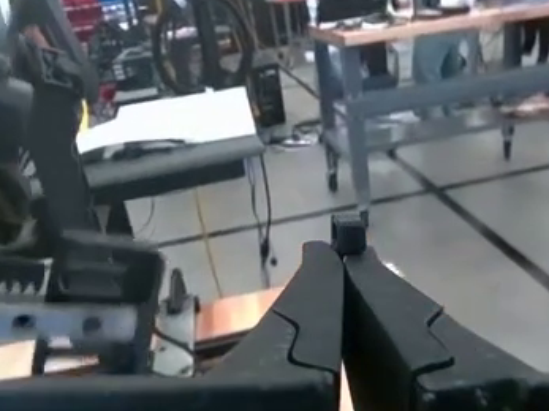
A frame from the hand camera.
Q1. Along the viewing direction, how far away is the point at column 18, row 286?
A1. I'd estimate 0.17 m.

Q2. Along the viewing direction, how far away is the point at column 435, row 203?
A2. I'd estimate 2.74 m.

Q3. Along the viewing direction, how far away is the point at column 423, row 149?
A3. I'd estimate 3.49 m.

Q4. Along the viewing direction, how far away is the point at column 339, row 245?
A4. I'd estimate 0.10 m.

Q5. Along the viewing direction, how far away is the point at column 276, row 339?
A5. I'd estimate 0.07 m.

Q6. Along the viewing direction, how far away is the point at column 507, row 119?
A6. I'd estimate 2.70 m.

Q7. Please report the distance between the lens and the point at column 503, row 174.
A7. It's roughly 2.94 m from the lens.

